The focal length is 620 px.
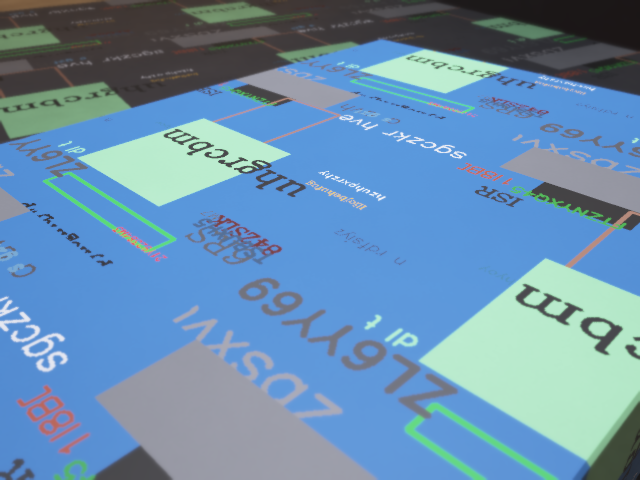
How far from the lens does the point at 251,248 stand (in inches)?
5.96

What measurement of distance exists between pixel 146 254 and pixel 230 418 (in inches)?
2.28

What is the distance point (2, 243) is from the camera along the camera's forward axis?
0.504ft

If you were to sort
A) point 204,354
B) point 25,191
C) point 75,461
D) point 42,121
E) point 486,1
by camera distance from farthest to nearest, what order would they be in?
point 486,1 → point 42,121 → point 25,191 → point 204,354 → point 75,461

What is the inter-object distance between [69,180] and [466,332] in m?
0.12

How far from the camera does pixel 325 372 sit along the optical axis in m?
0.11

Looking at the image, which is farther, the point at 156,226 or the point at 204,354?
the point at 156,226

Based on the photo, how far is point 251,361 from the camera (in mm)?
117

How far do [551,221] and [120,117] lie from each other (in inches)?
6.09

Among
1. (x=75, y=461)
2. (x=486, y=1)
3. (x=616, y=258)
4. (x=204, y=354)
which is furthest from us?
(x=486, y=1)

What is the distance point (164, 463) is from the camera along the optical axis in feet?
0.32

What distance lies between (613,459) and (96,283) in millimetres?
110

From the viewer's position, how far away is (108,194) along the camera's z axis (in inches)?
6.93

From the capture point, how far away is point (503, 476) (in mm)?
95

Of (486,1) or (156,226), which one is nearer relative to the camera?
(156,226)

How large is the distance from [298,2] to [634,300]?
61.5 centimetres

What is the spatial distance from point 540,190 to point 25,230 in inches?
5.49

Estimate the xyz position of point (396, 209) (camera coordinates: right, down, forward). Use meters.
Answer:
(0.021, -0.008, 0.168)

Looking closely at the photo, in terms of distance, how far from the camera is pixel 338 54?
303 millimetres

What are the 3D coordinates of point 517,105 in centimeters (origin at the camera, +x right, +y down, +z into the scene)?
(7.6, -5.1, 23.9)

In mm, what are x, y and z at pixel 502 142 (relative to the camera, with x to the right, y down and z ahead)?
(61, -32, 207)

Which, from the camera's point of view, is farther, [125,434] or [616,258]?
[616,258]

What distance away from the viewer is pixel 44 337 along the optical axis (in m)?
0.12
